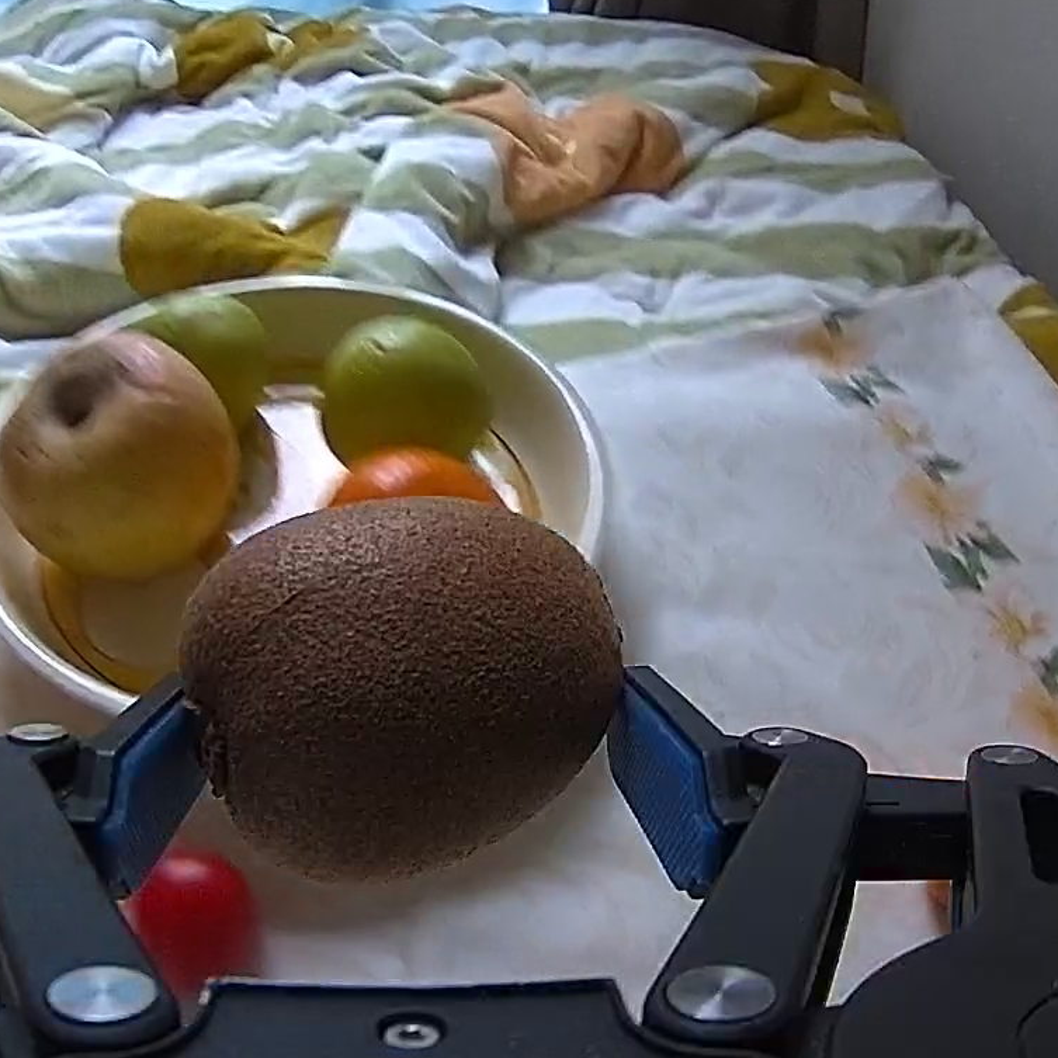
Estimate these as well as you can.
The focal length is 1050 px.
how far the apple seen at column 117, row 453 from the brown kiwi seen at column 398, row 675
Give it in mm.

171 mm

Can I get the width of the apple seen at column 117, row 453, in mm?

66 mm, roughly.

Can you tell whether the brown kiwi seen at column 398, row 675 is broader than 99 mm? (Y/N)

N

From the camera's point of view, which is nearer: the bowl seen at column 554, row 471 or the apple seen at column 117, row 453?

Pretty sure it's the apple.

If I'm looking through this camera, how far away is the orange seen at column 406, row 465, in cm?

Somewhere near 27.8 cm.

